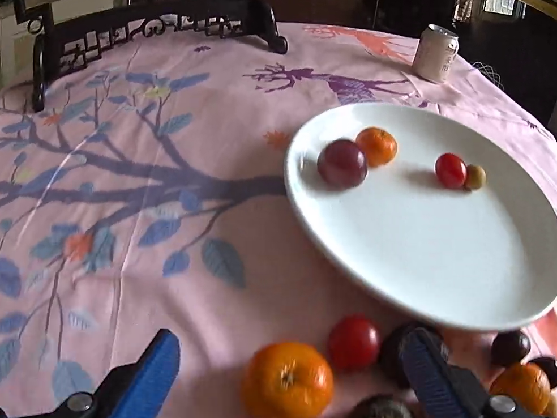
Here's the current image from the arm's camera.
[INFO] the tomato camera distance: 18cm
[INFO] the small tan longan or the drink can nearer camera: the small tan longan
[INFO] width (the tomato): 3cm
[INFO] dist the mandarin at [375, 146] to the tomato at [354, 342]: 18cm
[INFO] the mandarin or the white plate farther away: the mandarin
[INFO] direct distance the drink can at [436, 52]–the dark red plum at [342, 163]: 37cm
